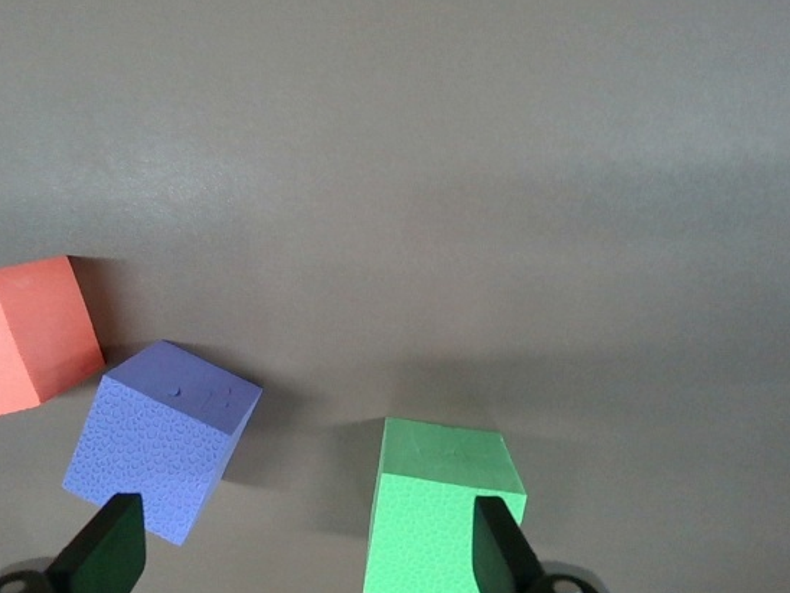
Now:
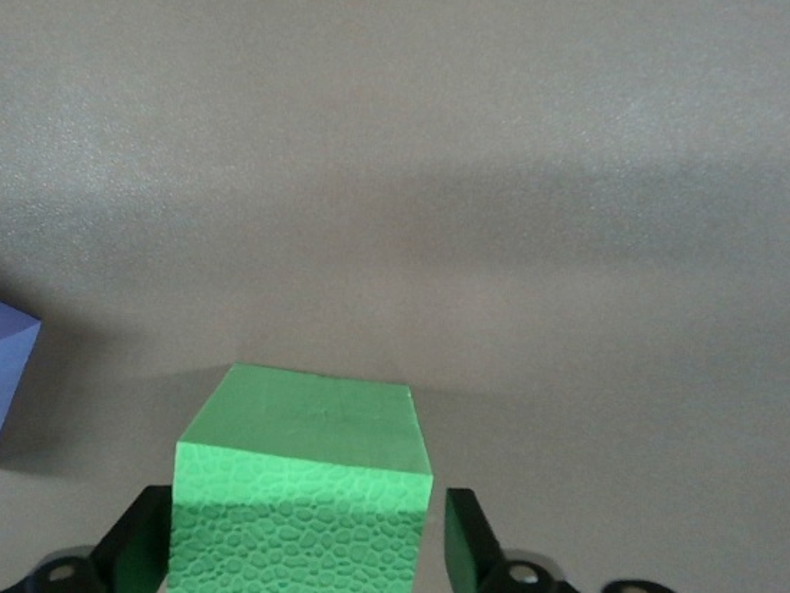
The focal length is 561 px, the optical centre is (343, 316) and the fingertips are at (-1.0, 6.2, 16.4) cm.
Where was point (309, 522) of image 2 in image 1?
[454, 519]
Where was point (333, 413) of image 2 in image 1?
[459, 453]
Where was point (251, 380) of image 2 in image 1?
[403, 429]
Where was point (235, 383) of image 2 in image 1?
[394, 431]
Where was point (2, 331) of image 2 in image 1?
[250, 398]
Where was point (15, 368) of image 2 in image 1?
[248, 419]
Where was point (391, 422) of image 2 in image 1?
[495, 459]
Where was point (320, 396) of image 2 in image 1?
[448, 441]
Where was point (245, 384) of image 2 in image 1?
[400, 433]
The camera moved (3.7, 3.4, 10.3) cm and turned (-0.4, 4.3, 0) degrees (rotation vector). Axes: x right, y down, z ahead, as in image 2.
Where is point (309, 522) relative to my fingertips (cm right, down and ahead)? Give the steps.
Same point in image 1: (454, 519)
Lens distortion: small
Corrected for the turn = (454, 519) rotated by (0.4, -4.3, 0) degrees = (411, 512)
Parallax in x = 411 - 309 = 102 px
Pixels from centre = 411 - 343 = 68 px
Depth = (focal length * move right - pixels from centre * move ahead) / parallax = (561 * 3.7 - 68 * 10.3) / 102 = (2075.7 - 700.4) / 102 = 1375.3 / 102 = 13.5 cm
Right of the camera = (x - centre x) * depth / focal length = (309 - 343) * 13.5 / 561 = -0.8 cm
Down from the camera = (y - centre y) * depth / focal length = (522 - 316) * 13.5 / 561 = 5.0 cm
Offset = (right, down, depth) - fingertips = (-0.8, 5.0, 13.5) - (-1.0, 6.2, 16.4) = (0.2, -1.2, -2.9) cm
Between the fingers? maybe
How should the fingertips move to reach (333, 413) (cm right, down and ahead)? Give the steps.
Same point in image 1: (459, 453)
Lens distortion: small
Corrected for the turn = (459, 453) rotated by (0.4, -4.3, 0) degrees = (416, 447)
Parallax in x = 416 - 333 = 83 px
Pixels from centre = 416 - 343 = 73 px
Depth = (focal length * move right - pixels from centre * move ahead) / parallax = (561 * 3.7 - 73 * 10.3) / 83 = (2075.7 - 751.9) / 83 = 1323.8 / 83 = 15.9 cm
Right of the camera = (x - centre x) * depth / focal length = (333 - 343) * 15.9 / 561 = -0.3 cm
Down from the camera = (y - centre y) * depth / focal length = (413 - 316) * 15.9 / 561 = 2.7 cm
Offset = (right, down, depth) - fingertips = (-0.3, 2.7, 15.9) - (-1.0, 6.2, 16.4) = (0.7, -3.5, -0.5) cm
Between the fingers? no
